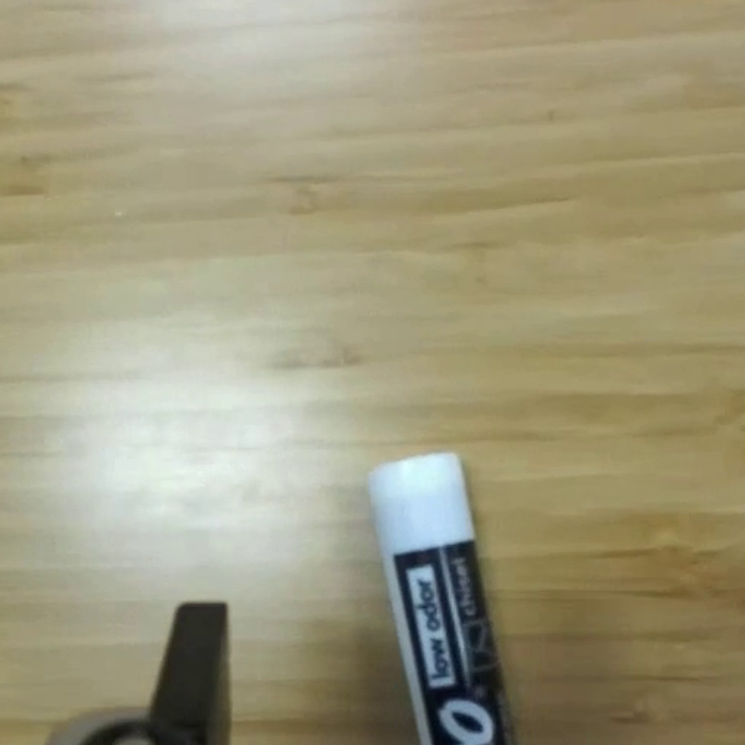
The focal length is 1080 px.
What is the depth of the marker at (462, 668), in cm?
18.8
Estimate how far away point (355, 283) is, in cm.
21.6
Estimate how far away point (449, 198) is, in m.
0.215
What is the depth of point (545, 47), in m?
0.214
